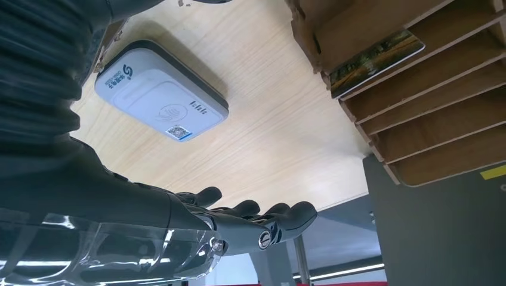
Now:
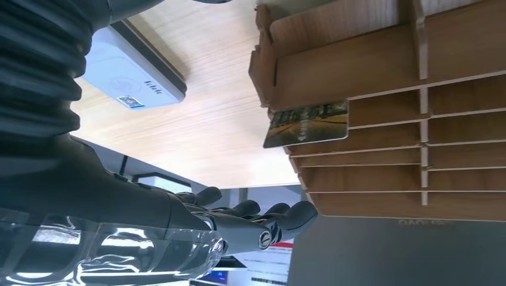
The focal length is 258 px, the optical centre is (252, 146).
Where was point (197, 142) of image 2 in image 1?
[246, 169]
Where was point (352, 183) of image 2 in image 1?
[435, 136]
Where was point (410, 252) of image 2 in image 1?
out of view
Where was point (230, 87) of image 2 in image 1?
[269, 94]
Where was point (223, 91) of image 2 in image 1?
[263, 100]
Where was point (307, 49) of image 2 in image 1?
[341, 10]
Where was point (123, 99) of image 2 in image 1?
[172, 131]
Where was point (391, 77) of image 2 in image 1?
out of view
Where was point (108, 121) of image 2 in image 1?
[159, 168]
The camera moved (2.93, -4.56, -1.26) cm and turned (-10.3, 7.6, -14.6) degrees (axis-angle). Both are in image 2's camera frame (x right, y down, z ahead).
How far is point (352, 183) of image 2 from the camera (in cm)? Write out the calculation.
Same point in image 1: (435, 136)
Lens distortion: small
Corrected for the turn = (435, 136) rotated by (10.3, -7.6, 14.6) degrees = (392, 131)
Disparity in y = 131 − 183 = -52 px
Pixels from centre = 131 − 146 = -15 px
Depth = (focal length × move down − pixels from centre × move ahead) / disparity = (258 × (-4.56) − (-15) × (-1.26)) / (-52) = (-1176.48 − 18.9) / (-52) = -1195.38 / (-52) = 23.0 cm
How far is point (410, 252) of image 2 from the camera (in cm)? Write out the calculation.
Same point in image 1: out of view, so can't triangulate
Estimated depth ≈ 30.2 cm
